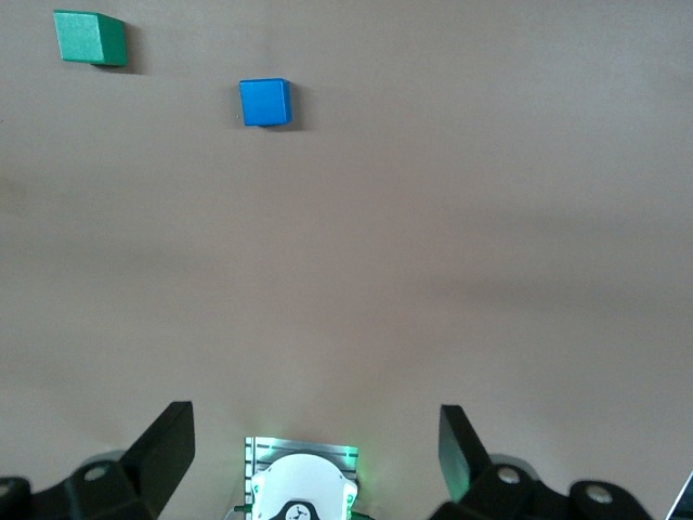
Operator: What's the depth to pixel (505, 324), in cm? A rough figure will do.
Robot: The camera is 63cm from pixel (505, 324).
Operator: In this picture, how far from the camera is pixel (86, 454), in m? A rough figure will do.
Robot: Looks like 0.75m.
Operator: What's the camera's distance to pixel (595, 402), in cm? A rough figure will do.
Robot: Close to 68cm.
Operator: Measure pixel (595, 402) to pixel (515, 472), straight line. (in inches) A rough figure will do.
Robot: About 28in apart.
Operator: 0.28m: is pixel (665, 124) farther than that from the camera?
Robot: yes
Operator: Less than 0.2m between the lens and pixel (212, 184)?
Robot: no
